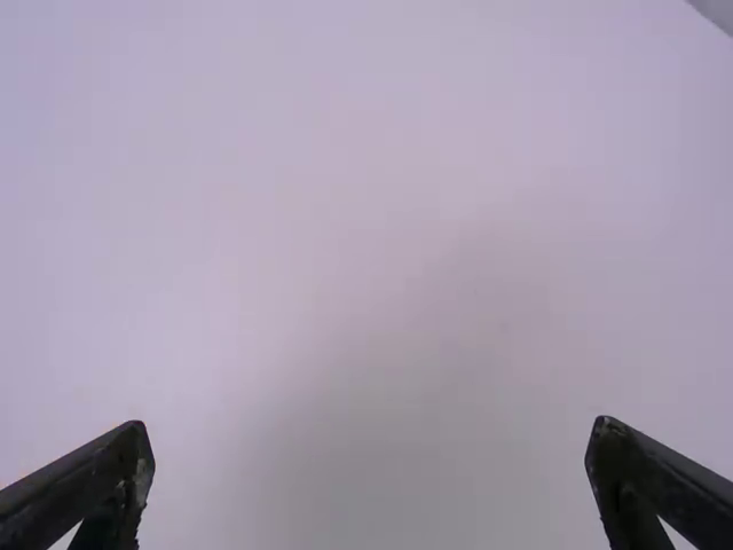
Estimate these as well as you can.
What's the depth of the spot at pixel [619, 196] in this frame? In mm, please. Around 214 millimeters
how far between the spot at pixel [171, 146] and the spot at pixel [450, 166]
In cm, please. Around 12.8 centimeters
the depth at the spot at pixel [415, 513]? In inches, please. Around 7.1 inches
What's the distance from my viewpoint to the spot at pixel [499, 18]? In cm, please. Around 22.9 centimeters
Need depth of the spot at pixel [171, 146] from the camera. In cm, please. Around 20.2 centimeters
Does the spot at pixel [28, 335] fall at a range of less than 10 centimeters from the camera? No
